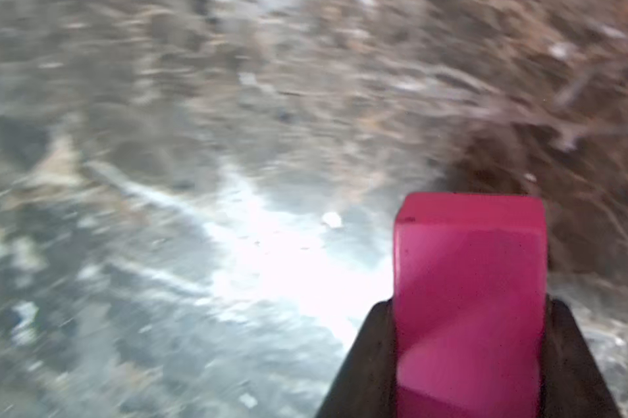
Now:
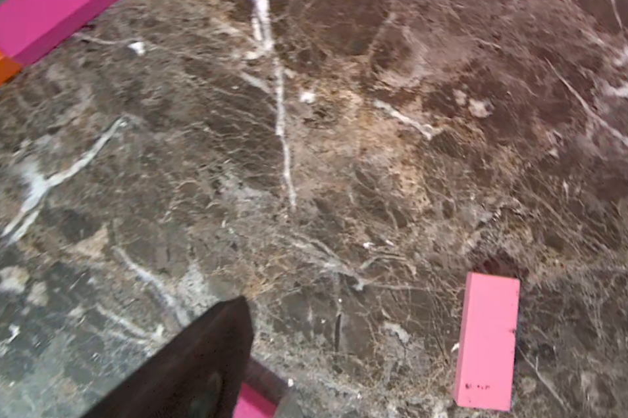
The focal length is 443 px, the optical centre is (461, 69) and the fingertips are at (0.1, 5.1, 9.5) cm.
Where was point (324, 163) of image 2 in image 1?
out of view
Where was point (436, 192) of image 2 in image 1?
out of view
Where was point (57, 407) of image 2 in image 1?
[134, 400]
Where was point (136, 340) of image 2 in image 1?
[193, 299]
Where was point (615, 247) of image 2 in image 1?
out of view
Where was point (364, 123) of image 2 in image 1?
out of view
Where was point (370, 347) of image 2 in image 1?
[622, 254]
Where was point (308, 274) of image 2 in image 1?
[448, 139]
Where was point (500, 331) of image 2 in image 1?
out of view
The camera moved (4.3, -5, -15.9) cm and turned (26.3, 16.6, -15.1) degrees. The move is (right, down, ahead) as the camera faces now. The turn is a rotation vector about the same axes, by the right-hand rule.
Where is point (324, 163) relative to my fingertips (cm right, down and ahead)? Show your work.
In image 1: out of view, so can't triangulate
Depth by eye ≈ 26.4 cm
Right of the camera ≈ -8.2 cm
Down from the camera ≈ 5.2 cm
From the fingertips = (right, down, depth) - fingertips = (-8.2, 5.2, 26.4) - (0.1, 5.1, 9.5) = (-8.3, 0.1, 16.9) cm
Would the fingertips close on that exact spot? no
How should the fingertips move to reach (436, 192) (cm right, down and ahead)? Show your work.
In image 1: out of view, so can't triangulate
Depth by eye ≈ 27.3 cm
Right of the camera ≈ -1.5 cm
Down from the camera ≈ 7.1 cm
From the fingertips = (right, down, depth) - fingertips = (-1.5, 7.1, 27.3) - (0.1, 5.1, 9.5) = (-1.6, 2.0, 17.8) cm
Would the fingertips close on that exact spot? no
